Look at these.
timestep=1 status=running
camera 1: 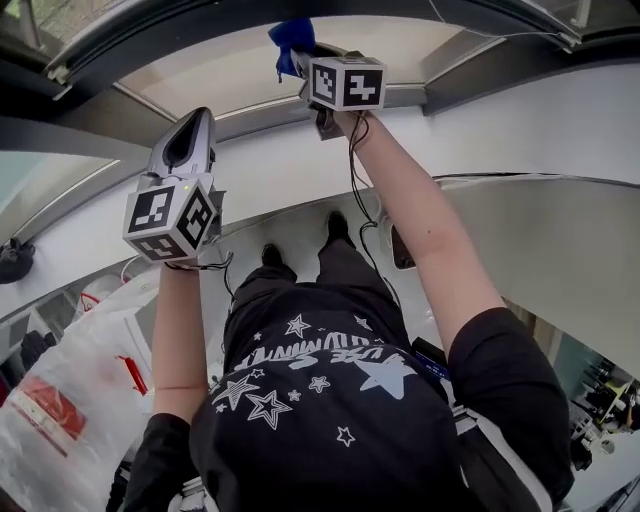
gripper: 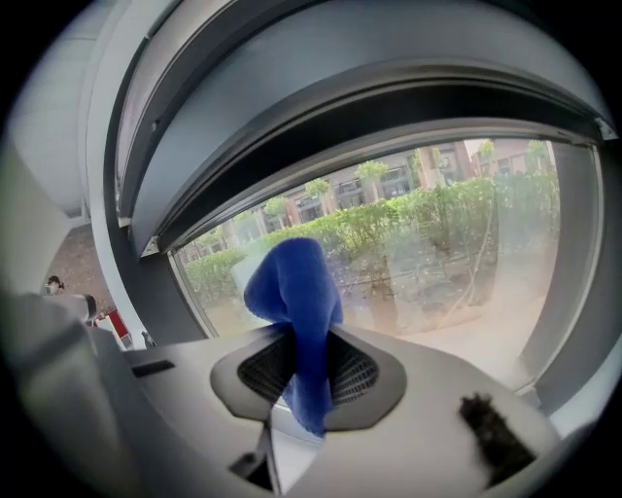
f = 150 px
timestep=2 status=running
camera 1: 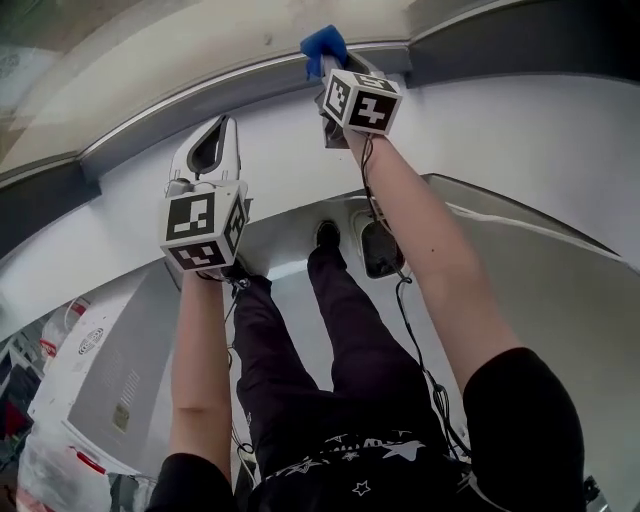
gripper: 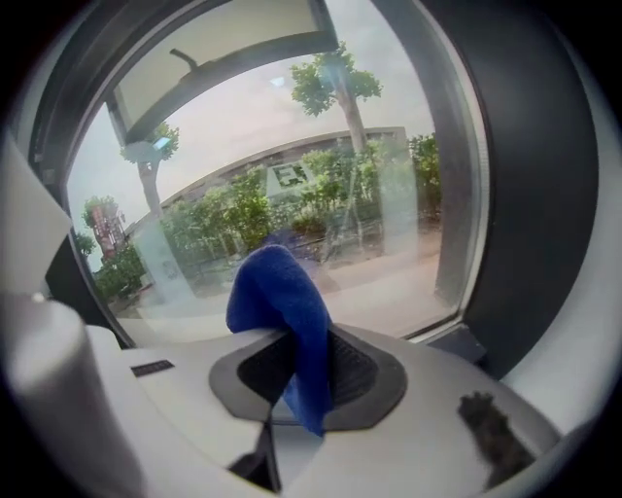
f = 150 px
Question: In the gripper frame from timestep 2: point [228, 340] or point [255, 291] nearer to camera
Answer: point [228, 340]

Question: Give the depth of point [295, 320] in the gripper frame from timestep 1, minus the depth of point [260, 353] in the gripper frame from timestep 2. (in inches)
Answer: 1.0

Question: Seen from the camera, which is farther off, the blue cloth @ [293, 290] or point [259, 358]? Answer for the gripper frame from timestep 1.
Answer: blue cloth @ [293, 290]

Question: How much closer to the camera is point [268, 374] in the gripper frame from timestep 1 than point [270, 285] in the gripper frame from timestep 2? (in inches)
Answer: 1.1

